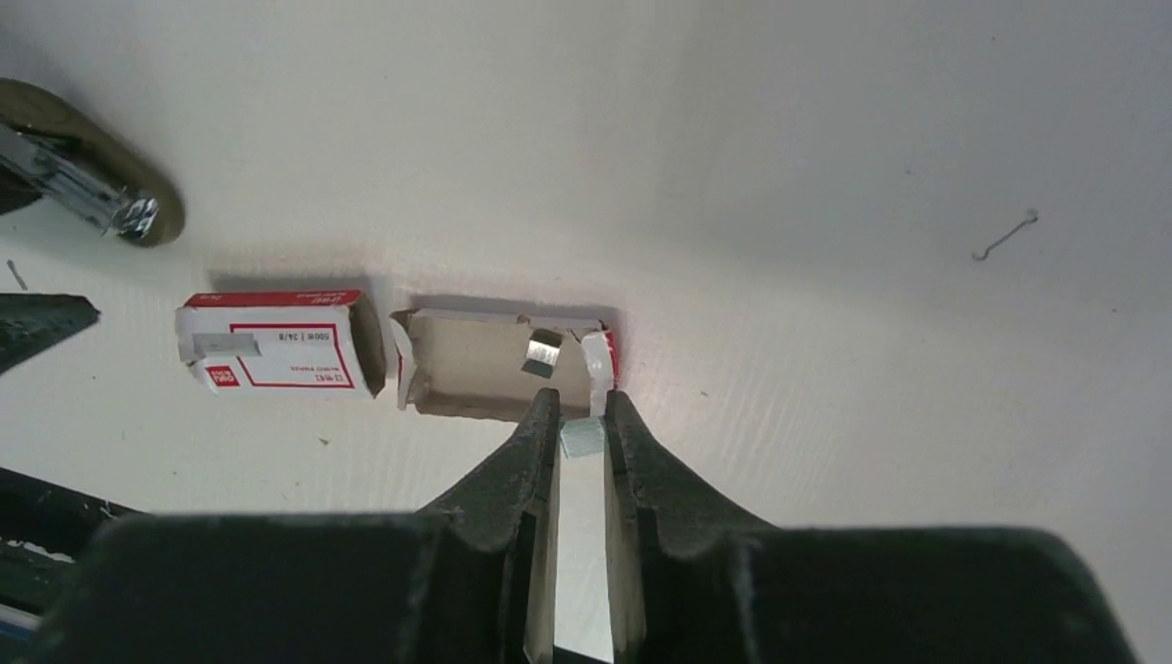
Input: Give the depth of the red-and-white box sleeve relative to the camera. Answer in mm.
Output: 210 millimeters.
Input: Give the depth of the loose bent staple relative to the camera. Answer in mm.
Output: 179 millimeters.
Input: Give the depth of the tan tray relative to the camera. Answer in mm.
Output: 218 millimeters.
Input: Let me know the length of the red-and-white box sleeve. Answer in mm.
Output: 71 millimeters.
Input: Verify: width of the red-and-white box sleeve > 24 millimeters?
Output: Yes.
